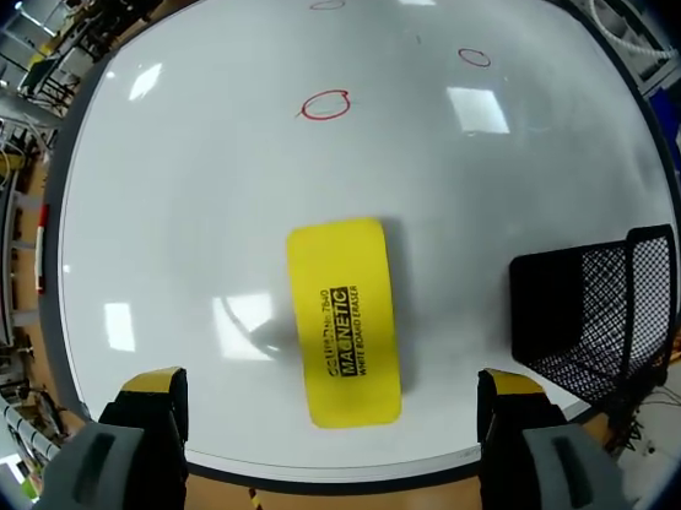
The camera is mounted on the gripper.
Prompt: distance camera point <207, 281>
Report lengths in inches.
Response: 6.2

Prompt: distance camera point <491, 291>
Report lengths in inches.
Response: 5.6

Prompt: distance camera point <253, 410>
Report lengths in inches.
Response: 5.8

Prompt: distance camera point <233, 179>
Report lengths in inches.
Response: 6.4

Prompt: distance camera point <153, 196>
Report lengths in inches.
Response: 6.6

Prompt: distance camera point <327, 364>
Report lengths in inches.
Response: 4.8

